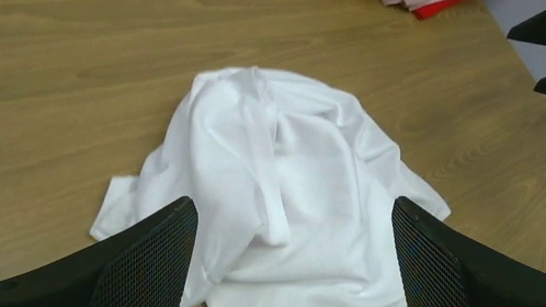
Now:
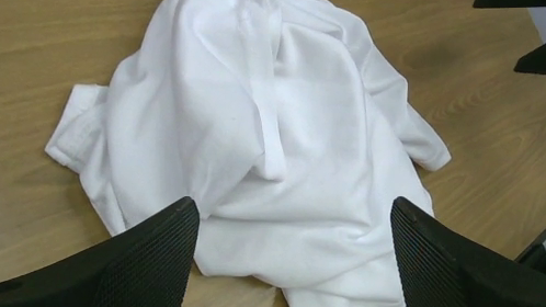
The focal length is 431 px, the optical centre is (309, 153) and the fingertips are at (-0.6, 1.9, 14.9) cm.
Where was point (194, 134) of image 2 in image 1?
[206, 212]
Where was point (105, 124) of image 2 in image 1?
[136, 208]
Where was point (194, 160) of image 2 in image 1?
[207, 234]
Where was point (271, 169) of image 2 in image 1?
[275, 236]
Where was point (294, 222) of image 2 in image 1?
[299, 281]
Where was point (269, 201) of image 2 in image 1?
[275, 264]
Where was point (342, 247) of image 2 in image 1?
[345, 302]
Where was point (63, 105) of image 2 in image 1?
[103, 196]
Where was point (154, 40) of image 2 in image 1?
[174, 136]
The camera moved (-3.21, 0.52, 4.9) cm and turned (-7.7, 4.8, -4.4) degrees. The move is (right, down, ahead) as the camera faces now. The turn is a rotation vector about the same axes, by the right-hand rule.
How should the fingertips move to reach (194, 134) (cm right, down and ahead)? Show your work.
Same point in image 1: (206, 212)
Lens distortion: small
Corrected for the turn = (206, 212) rotated by (7.7, -4.8, 4.4) degrees = (166, 145)
Parallax in x = 166 - 194 = -28 px
Pixels from centre = 166 - 309 = -143 px
Depth = (focal length * move right - pixels from centre * move ahead) / parallax = (431 * (-3.21) - (-143) * 4.9) / (-28) = (-1383.51 - (-700.7)) / (-28) = -682.81 / (-28) = 24.4 cm
Right of the camera = (x - centre x) * depth / focal length = (194 - 309) * 24.4 / 431 = -6.5 cm
Down from the camera = (y - centre y) * depth / focal length = (134 - 153) * 24.4 / 431 = -1.1 cm
Offset = (right, down, depth) - fingertips = (-6.5, -1.1, 24.4) - (-0.6, 1.9, 14.9) = (-5.9, -3.0, 9.5) cm
Would the fingertips close on that exact spot? no
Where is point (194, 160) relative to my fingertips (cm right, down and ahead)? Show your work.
Same point in image 1: (207, 234)
Lens distortion: small
Corrected for the turn = (207, 234) rotated by (7.7, -4.8, 4.4) degrees = (166, 167)
Parallax in x = 166 - 194 = -28 px
Pixels from centre = 166 - 309 = -143 px
Depth = (focal length * move right - pixels from centre * move ahead) / parallax = (431 * (-3.21) - (-143) * 4.9) / (-28) = (-1383.51 - (-700.7)) / (-28) = -682.81 / (-28) = 24.4 cm
Right of the camera = (x - centre x) * depth / focal length = (194 - 309) * 24.4 / 431 = -6.5 cm
Down from the camera = (y - centre y) * depth / focal length = (160 - 153) * 24.4 / 431 = 0.4 cm
Offset = (right, down, depth) - fingertips = (-6.5, 0.4, 24.4) - (-0.6, 1.9, 14.9) = (-5.9, -1.5, 9.5) cm
Would the fingertips close on that exact spot? no
